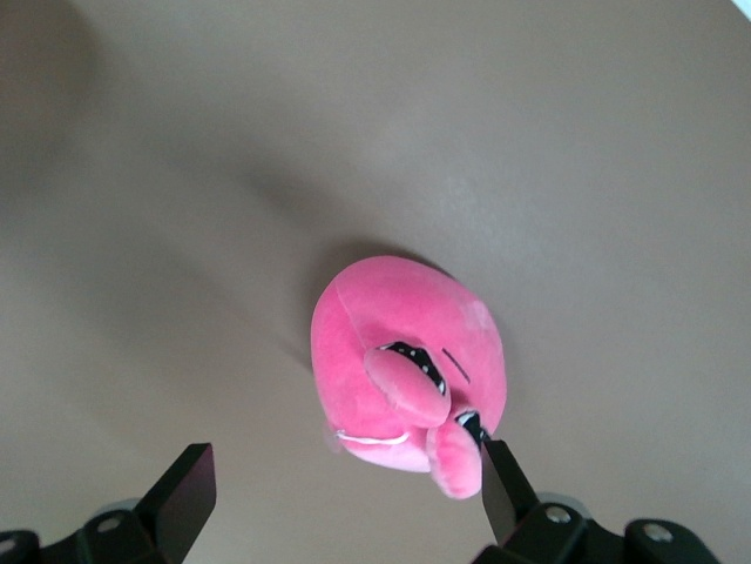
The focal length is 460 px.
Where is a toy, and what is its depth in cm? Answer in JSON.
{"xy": [407, 349], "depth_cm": 30.1}
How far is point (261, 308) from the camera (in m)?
0.451
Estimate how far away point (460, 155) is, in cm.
41.2
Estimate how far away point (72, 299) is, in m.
0.456
